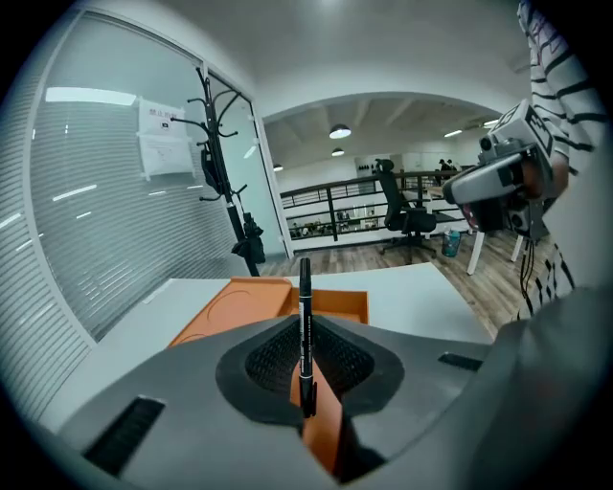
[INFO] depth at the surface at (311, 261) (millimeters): 2002
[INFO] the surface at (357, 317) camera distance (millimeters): 224
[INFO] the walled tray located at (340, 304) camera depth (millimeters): 229
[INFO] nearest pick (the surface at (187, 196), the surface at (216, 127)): surface at (216, 127)
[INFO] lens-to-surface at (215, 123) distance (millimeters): 536
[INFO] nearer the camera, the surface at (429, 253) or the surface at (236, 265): surface at (236, 265)
